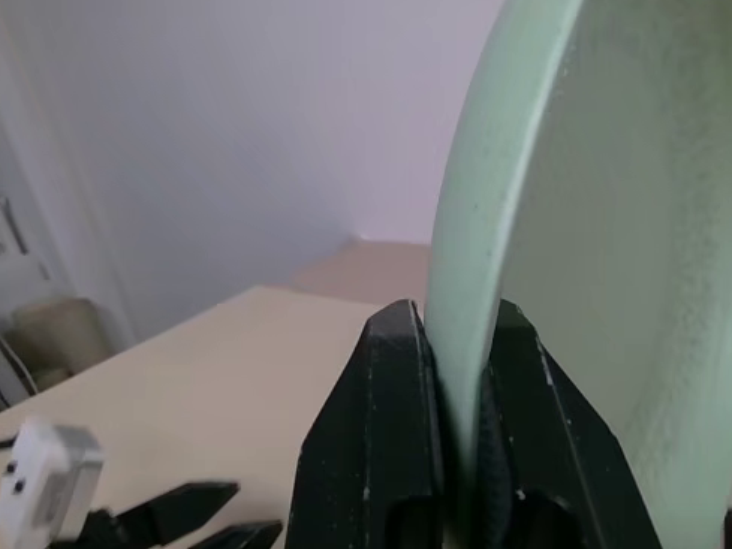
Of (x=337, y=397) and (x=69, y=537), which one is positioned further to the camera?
(x=69, y=537)

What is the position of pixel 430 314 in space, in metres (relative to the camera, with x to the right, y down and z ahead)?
(0.008, 0.005, 0.073)

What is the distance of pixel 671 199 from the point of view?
6.77 inches

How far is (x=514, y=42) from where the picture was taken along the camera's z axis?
7.0cm

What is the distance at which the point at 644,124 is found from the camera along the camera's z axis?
151 mm

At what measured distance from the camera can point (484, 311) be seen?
0.066m

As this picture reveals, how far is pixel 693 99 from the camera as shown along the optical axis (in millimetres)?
160

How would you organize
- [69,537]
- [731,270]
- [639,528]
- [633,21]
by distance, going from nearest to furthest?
[639,528] < [633,21] < [731,270] < [69,537]

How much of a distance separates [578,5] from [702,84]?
0.118 metres

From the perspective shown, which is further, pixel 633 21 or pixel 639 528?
pixel 633 21

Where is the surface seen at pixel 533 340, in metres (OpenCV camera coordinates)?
(0.020, 0.008, 0.072)

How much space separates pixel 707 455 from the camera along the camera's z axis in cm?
17.8

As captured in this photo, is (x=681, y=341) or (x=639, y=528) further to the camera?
(x=681, y=341)

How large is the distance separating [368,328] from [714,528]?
0.512ft

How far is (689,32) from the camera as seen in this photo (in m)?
0.145

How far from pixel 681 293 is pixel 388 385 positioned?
0.512 ft

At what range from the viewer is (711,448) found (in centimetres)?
17.9

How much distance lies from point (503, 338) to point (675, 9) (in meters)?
0.112

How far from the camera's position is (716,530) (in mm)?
171

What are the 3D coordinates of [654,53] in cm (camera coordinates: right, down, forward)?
(7.0, -5.4, 14.2)

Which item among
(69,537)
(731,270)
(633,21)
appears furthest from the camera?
(69,537)
